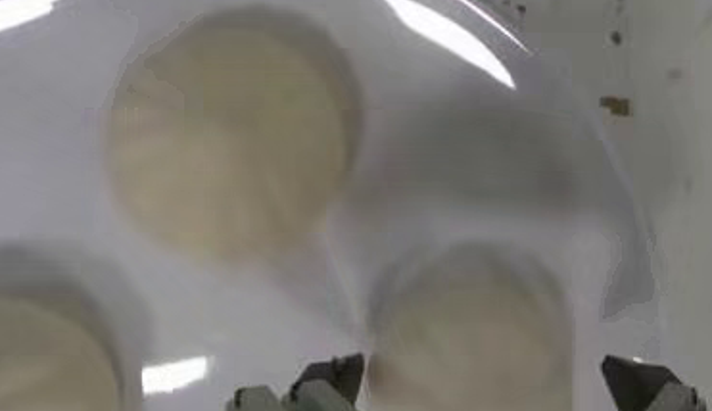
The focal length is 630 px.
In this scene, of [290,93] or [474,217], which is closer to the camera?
[290,93]

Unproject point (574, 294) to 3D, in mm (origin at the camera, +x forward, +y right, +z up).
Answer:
(251, 91, -37)

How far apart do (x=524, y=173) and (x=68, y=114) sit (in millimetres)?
169

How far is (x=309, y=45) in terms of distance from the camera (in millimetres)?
243

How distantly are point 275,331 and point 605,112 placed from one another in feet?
0.541

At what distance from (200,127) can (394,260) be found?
0.087 m

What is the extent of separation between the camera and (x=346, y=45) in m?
0.243

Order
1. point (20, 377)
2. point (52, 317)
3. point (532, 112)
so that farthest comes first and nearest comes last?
point (532, 112)
point (52, 317)
point (20, 377)

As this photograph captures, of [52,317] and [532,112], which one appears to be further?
[532,112]

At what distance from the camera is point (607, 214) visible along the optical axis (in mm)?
248

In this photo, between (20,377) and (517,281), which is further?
(517,281)

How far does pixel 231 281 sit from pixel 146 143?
6.0cm

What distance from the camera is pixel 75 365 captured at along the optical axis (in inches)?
8.42

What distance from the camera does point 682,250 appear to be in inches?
10.28

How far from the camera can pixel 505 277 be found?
9.84 inches

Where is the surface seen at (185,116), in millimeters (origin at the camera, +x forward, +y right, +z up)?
(216, -54, 29)

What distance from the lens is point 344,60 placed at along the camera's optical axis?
0.244 m

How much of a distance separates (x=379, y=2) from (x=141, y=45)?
0.283ft

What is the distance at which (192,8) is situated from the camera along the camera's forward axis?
23.7 centimetres

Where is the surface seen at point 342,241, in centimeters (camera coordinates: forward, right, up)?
(24.9, -0.4, -1.4)

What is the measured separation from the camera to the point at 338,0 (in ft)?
0.782

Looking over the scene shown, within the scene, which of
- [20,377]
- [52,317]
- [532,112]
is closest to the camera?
[20,377]

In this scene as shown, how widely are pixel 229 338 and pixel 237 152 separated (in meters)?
0.073
